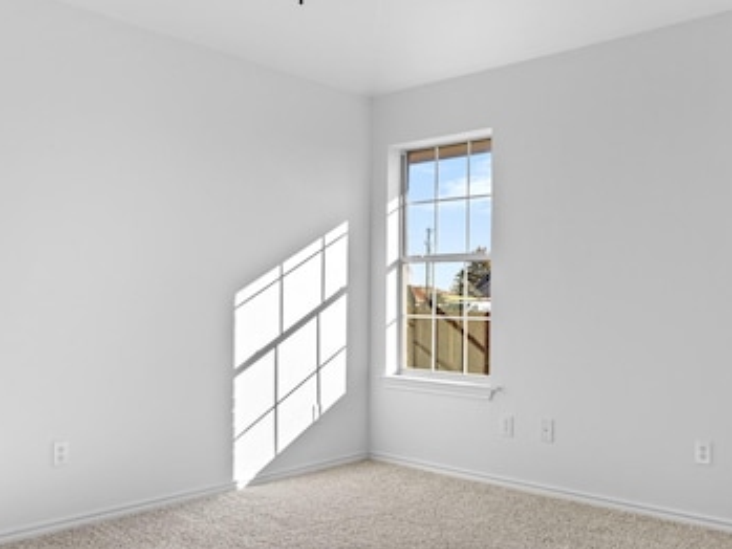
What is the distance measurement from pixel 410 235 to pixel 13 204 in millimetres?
2557

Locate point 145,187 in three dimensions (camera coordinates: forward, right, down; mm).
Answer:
(3947, -1116, -440)

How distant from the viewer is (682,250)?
3.81 meters

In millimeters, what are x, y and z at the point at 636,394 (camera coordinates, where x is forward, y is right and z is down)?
(3953, 1392, 621)

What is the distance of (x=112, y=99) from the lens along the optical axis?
3.81 meters

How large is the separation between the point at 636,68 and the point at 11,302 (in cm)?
323

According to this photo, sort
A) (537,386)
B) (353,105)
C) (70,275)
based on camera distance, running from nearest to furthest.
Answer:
(70,275) → (537,386) → (353,105)

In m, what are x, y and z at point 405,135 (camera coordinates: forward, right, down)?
(5.06, 0.26, -0.91)

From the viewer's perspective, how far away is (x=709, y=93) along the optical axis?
374 cm

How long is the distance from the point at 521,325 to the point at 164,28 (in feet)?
8.24

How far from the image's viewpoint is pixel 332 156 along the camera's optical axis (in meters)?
4.98

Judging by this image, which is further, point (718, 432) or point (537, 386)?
point (537, 386)

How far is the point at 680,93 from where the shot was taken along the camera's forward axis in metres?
3.83

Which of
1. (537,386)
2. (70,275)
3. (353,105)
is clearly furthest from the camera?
(353,105)

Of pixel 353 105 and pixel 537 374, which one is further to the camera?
pixel 353 105

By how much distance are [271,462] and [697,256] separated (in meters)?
2.62

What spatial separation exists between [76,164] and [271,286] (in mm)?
1341

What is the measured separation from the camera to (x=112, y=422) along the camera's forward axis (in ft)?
12.5

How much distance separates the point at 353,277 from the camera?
16.7 feet

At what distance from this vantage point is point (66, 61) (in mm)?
3646

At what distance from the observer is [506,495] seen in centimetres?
426

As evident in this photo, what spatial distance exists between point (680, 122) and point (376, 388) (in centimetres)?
250
